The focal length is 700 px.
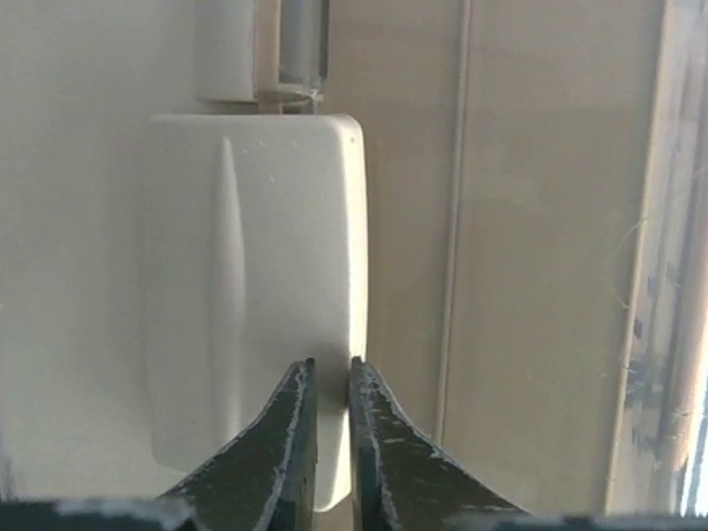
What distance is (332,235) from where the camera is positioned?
0.547ft

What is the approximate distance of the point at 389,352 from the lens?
0.199 metres

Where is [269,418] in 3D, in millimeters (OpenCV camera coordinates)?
(-13, 24, 108)

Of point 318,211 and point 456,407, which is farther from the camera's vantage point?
point 456,407

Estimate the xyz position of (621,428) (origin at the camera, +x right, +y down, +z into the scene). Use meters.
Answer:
(0.069, 0.042, 0.181)

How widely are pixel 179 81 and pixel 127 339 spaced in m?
0.075

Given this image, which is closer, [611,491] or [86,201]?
[611,491]

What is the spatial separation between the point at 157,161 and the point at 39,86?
0.167 ft

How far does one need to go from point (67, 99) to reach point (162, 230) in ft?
0.171

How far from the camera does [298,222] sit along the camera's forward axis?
0.550 ft

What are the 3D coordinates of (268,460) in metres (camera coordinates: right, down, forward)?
(-0.011, 0.026, 0.091)

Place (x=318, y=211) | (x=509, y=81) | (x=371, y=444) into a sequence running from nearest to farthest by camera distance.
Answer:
(x=371, y=444), (x=318, y=211), (x=509, y=81)

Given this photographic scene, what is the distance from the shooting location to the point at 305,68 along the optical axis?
0.182 meters

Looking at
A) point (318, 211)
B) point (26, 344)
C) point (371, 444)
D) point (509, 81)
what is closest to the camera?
point (371, 444)

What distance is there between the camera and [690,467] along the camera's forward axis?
0.179m

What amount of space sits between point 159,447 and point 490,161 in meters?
0.121

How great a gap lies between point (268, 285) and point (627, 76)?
107 mm

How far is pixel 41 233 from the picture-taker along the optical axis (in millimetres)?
211

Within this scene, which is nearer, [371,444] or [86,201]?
[371,444]

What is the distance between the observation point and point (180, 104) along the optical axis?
0.190m

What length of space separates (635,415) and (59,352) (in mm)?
168

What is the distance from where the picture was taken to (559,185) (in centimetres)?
19.1

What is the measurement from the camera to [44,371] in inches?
8.54
